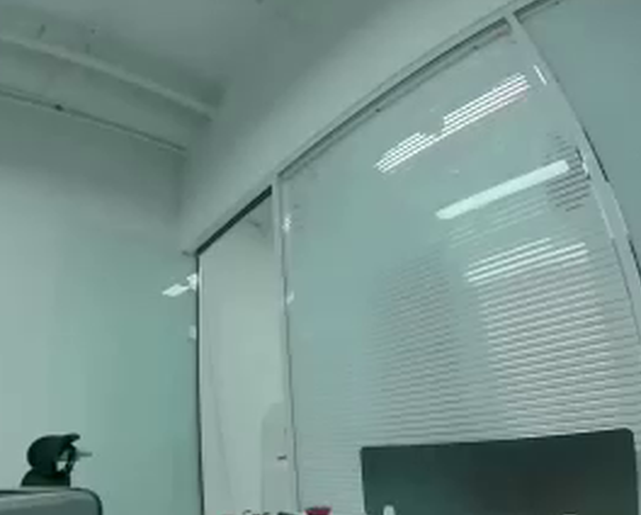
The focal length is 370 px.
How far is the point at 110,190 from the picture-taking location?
7.367 feet

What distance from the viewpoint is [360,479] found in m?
1.08

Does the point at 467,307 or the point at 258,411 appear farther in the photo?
the point at 258,411

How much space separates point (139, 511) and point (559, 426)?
1995 mm

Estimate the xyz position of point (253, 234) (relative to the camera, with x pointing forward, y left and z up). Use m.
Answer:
(2.108, 0.376, 0.137)

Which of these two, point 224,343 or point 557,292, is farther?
point 224,343

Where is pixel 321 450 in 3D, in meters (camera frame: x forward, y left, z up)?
(1.237, -0.009, -0.714)

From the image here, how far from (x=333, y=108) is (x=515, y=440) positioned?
1544mm

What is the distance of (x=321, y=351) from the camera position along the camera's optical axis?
1392mm

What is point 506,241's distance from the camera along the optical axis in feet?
3.33

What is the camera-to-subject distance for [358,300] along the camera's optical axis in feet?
4.40

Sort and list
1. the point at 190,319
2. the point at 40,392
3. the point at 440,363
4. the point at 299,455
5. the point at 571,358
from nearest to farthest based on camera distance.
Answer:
the point at 571,358 → the point at 440,363 → the point at 299,455 → the point at 40,392 → the point at 190,319

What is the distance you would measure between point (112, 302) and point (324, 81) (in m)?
1.65

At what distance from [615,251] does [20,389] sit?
2364mm

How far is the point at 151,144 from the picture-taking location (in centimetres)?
263.4

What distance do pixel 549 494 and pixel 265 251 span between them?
166.2cm

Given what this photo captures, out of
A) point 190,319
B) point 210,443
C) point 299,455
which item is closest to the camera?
point 299,455

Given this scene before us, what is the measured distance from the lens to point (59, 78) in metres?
2.15

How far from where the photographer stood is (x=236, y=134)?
235.1 centimetres

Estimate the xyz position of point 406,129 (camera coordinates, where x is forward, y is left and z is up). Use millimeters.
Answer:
(1422, -324, 492)

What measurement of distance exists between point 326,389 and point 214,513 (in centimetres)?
122.7

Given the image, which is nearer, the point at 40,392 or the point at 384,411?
the point at 384,411

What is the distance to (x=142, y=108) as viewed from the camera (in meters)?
2.54
